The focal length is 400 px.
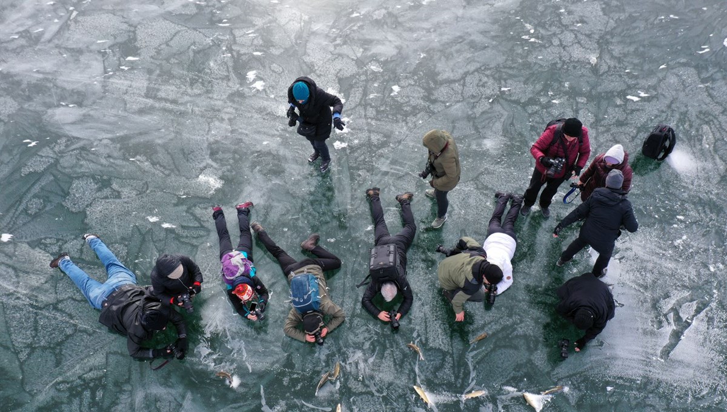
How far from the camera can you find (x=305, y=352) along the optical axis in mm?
4688

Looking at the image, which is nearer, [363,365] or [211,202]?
[363,365]

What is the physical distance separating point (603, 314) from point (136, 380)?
522 centimetres

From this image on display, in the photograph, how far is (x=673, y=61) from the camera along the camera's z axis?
7.48 metres

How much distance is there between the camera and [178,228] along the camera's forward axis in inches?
223

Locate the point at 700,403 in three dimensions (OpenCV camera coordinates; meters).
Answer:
(3.62, 2.12, 4.26)

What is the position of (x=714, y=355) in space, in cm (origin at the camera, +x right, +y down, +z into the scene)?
(401, 171, 453)

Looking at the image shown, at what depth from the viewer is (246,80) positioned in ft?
24.5

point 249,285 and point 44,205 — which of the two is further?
point 44,205

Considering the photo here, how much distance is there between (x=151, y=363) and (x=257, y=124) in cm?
398

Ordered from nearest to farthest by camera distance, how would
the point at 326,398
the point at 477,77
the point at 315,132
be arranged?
the point at 326,398
the point at 315,132
the point at 477,77

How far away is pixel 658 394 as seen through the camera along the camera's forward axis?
433 centimetres

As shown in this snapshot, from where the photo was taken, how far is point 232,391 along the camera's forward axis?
4480 mm

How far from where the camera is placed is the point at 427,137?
439 centimetres

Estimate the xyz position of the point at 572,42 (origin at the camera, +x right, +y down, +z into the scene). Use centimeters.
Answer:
(417, -326, 790)

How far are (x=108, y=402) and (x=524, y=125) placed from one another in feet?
22.9

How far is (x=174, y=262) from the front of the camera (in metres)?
4.27

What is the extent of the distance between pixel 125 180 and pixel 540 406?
647 centimetres

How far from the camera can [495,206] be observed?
5.68 meters

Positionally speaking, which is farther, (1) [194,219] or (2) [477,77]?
(2) [477,77]

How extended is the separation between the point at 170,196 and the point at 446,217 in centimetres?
414

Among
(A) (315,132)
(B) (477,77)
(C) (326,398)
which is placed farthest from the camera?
(B) (477,77)

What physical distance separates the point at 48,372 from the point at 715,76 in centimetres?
1126
